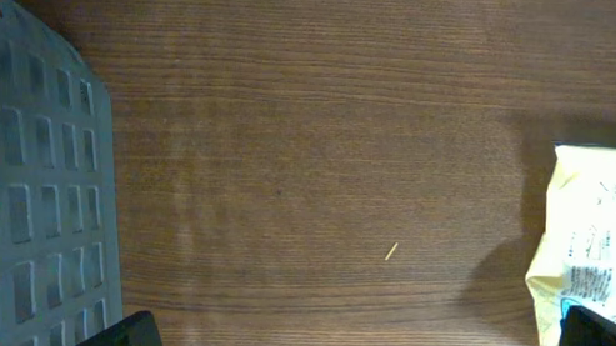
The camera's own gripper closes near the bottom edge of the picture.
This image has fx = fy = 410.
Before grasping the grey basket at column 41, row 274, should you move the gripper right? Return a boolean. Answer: false
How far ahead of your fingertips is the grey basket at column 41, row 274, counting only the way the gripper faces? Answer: 91 mm ahead.
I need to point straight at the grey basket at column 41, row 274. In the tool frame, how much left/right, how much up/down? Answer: Move 161 mm to the left and 56 mm down.
